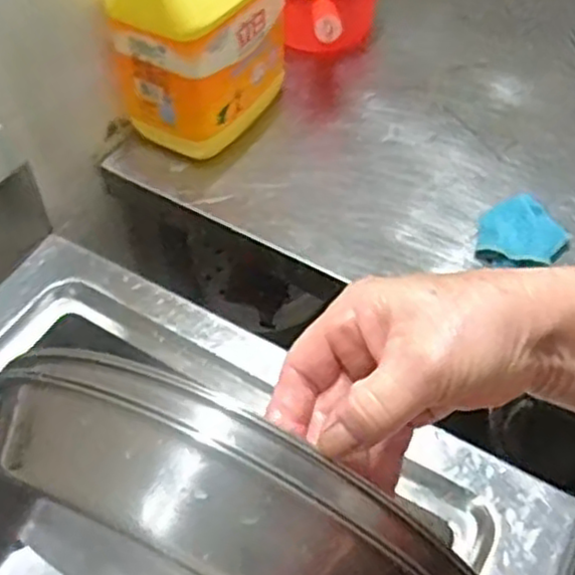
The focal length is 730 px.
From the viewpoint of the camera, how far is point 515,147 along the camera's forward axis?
88.7cm

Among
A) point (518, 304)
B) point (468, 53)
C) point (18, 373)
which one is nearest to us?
point (518, 304)

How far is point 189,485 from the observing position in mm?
313

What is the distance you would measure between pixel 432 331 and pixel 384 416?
0.040 meters

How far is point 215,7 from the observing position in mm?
762

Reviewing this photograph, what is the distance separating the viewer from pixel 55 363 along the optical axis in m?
0.366

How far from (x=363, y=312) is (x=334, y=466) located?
0.068 m

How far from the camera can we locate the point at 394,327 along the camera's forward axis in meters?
0.310

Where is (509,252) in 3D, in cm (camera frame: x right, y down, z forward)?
(22.6, -3.6, 75.8)

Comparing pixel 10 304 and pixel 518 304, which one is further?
pixel 10 304

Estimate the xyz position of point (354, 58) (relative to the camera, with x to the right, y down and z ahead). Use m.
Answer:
(0.091, -0.311, 0.984)

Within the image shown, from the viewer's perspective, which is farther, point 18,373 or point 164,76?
point 164,76

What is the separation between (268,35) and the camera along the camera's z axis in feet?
2.785

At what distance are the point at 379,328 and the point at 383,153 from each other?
1.929 ft

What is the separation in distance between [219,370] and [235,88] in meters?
0.336

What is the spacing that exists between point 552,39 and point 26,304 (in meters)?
0.774

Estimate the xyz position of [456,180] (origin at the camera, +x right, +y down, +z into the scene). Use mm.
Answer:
(197, -125, 856)

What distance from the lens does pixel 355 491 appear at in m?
0.320

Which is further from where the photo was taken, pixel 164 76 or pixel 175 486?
pixel 164 76

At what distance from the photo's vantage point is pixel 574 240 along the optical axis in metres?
0.802

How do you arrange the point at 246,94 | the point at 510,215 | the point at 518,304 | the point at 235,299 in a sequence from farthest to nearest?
the point at 235,299 > the point at 246,94 > the point at 510,215 > the point at 518,304

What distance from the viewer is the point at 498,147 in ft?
2.927

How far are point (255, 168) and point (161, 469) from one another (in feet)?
2.008
